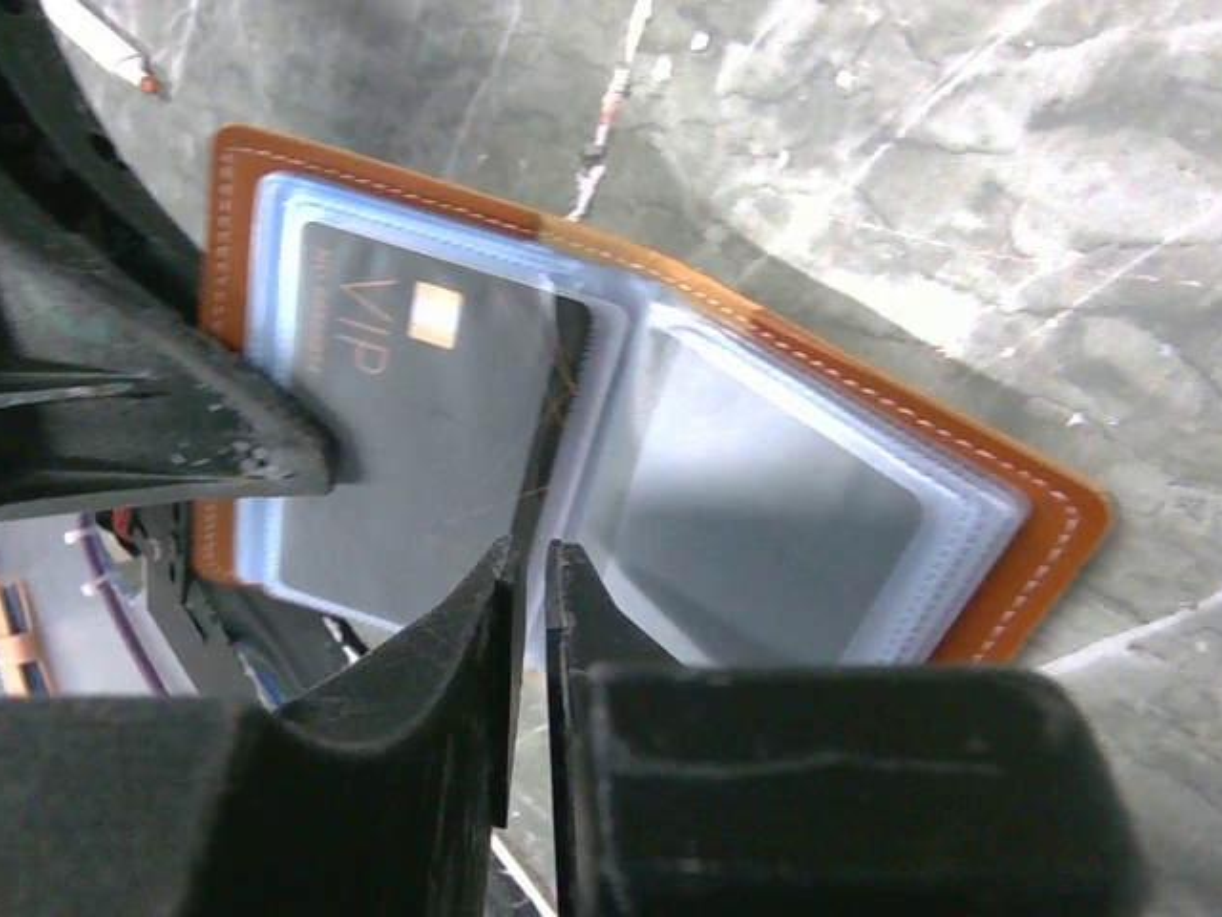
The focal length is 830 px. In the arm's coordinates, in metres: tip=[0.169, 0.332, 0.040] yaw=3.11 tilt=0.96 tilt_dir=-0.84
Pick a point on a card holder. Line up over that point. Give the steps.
Card holder: pixel (990, 524)
Spot straight below the gripper: (653, 518)
Error right in the image ≈ 0.068 m
Error up in the image ≈ 0.017 m
Image right, in the arm's axes = (cos(yaw), sin(yaw)) = (cos(3.11), sin(3.11)) = (-1.000, 0.032)
Image up, in the arm's axes = (-sin(yaw), cos(yaw)) = (-0.032, -1.000)
Move = error right * image right + error up * image up = 0.068 * (-1.000, 0.032) + 0.017 * (-0.032, -1.000) = (-0.069, -0.015) m
Target = tip + move = (0.169, 0.332) + (-0.069, -0.015) = (0.100, 0.317) m
Length of the move = sqrt((-0.069)^2 + (-0.015)^2) = 0.071 m
Lined up before the move (within 0.02 m)? 0.071 >= 0.02, so no
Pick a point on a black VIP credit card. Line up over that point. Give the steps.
Black VIP credit card: pixel (438, 348)
Spot straight below the gripper: (653, 518)
Error right in the image ≈ -0.019 m
Error up in the image ≈ 0.036 m
Image right, in the arm's axes = (cos(yaw), sin(yaw)) = (cos(3.11), sin(3.11)) = (-1.000, 0.032)
Image up, in the arm's axes = (-sin(yaw), cos(yaw)) = (-0.032, -1.000)
Move = error right * image right + error up * image up = -0.019 * (-1.000, 0.032) + 0.036 * (-0.032, -1.000) = (0.018, -0.037) m
Target = tip + move = (0.169, 0.332) + (0.018, -0.037) = (0.187, 0.295) m
Length of the move = sqrt(0.018^2 + (-0.037)^2) = 0.041 m
Lined up before the move (within 0.02 m)? 0.041 >= 0.02, so no
